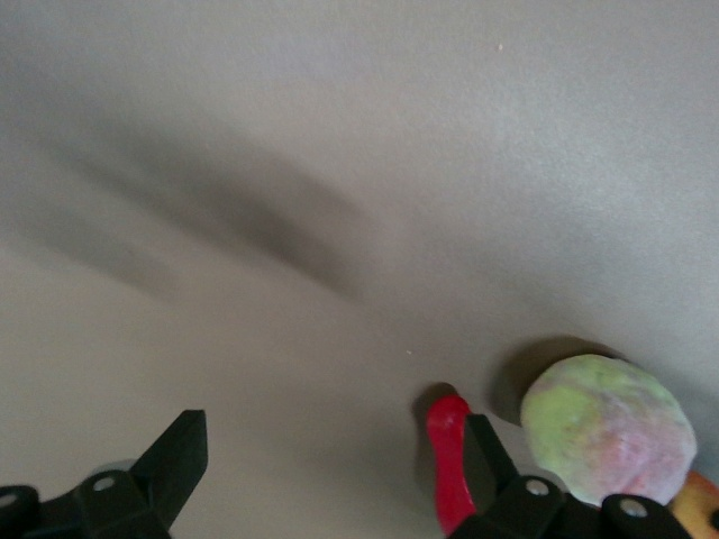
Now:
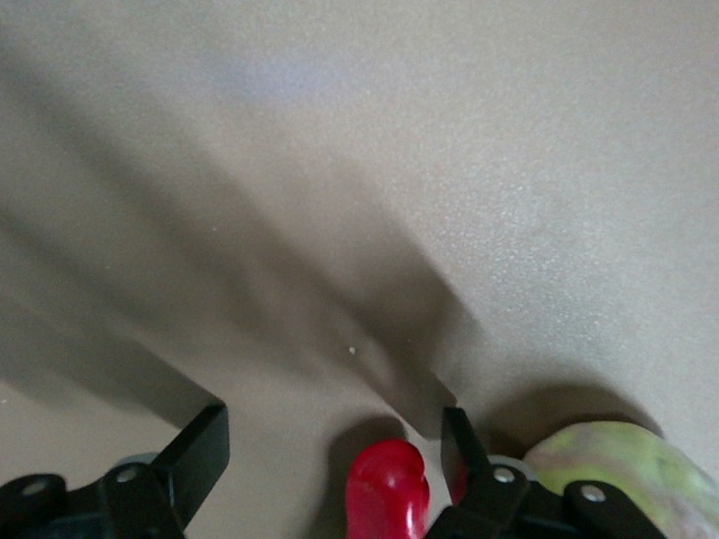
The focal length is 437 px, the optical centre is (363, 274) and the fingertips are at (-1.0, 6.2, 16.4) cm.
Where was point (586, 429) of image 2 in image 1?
[562, 363]
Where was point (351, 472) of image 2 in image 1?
[428, 418]
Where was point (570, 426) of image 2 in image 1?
[553, 364]
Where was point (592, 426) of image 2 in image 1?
[566, 361]
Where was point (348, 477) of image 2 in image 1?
[427, 422]
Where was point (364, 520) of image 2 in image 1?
[441, 444]
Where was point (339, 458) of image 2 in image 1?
[420, 412]
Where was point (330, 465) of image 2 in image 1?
[416, 417]
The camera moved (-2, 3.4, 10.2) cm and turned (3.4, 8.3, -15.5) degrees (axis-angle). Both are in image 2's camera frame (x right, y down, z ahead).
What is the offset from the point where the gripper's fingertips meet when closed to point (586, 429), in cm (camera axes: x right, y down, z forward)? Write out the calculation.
Same point in image 1: (562, 363)
Lens distortion: small
Corrected for the turn = (562, 363) rotated by (-3.4, -8.3, 15.5) degrees = (460, 425)
Parallax in x = 460 - 586 = -126 px
Pixels from centre = 460 - 363 = 97 px
Depth = (focal length × move right - pixels from centre × move ahead) / parallax = (437 × (-2) - 97 × 10.2) / (-126) = (-874 - 989.4) / (-126) = -1863.4 / (-126) = 14.8 cm
Right of the camera ≈ 7.7 cm
Down from the camera ≈ 5.3 cm
Offset = (right, down, depth) - fingertips = (7.7, 5.3, 14.8) - (-1.0, 6.2, 16.4) = (8.7, -0.9, -1.6) cm
Between the fingers? no
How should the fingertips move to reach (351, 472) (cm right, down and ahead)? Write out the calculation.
Same point in image 1: (428, 418)
Lens distortion: small
Corrected for the turn = (428, 418) rotated by (-3.4, -8.3, 15.5) degrees = (321, 450)
Parallax in x = 321 - 351 = -30 px
Pixels from centre = 321 - 363 = -42 px
Depth = (focal length × move right - pixels from centre × move ahead) / parallax = (437 × (-2) - (-42) × 10.2) / (-30) = (-874 - (-428.4)) / (-30) = -445.6 / (-30) = 14.9 cm
Right of the camera = (x - centre x) × depth / focal length = (351 - 363) × 14.9 / 437 = -0.4 cm
Down from the camera = (y - centre y) × depth / focal length = (472 - 274) × 14.9 / 437 = 6.8 cm
Offset = (right, down, depth) - fingertips = (-0.4, 6.8, 14.9) - (-1.0, 6.2, 16.4) = (0.6, 0.6, -1.5) cm
Between the fingers? yes
